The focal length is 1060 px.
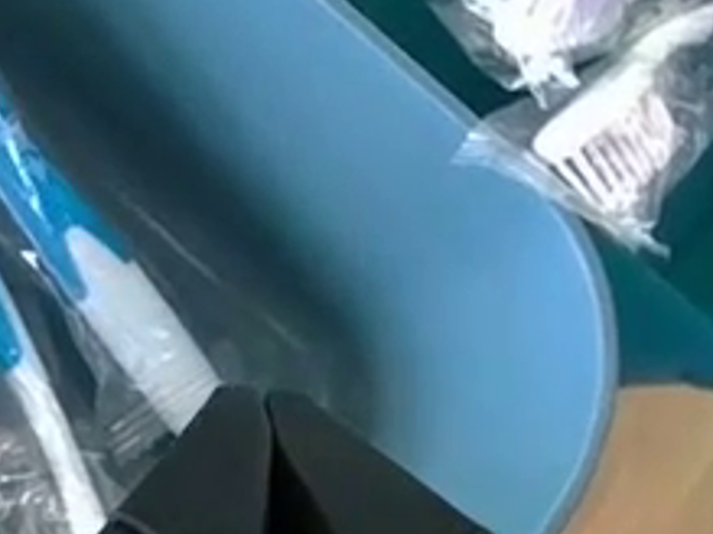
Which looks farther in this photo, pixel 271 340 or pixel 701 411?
pixel 701 411

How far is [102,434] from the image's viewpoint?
0.187 meters

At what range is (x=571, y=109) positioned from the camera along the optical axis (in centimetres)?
16.7

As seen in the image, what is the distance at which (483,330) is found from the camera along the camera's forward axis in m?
0.180

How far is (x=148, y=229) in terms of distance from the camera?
0.216 meters

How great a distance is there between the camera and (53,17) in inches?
7.80

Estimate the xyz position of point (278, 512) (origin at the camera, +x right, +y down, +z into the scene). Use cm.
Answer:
(-0.7, 2.1, 8.8)

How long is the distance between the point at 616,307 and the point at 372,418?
0.053 m

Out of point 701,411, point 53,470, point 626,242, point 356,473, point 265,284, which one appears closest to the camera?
point 356,473

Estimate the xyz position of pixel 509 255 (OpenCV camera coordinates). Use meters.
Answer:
(0.022, -0.002, 0.168)

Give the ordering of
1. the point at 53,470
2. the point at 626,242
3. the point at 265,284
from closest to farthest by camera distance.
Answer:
the point at 626,242 < the point at 53,470 < the point at 265,284

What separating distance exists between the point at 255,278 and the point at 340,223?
0.103 feet

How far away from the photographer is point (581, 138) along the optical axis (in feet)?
0.544

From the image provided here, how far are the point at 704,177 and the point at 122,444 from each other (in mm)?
157

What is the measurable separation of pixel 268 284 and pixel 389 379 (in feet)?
0.101

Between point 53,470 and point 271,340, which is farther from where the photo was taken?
point 271,340

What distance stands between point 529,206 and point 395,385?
60 mm

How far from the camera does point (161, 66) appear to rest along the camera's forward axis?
19.0 cm

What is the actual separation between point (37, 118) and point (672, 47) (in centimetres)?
12.2

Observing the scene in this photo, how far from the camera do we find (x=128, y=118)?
0.209 meters

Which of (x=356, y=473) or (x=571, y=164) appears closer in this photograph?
(x=356, y=473)

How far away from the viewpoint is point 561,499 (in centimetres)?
14.7

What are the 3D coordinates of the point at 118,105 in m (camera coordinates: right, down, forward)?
(-0.048, -0.032, 0.206)
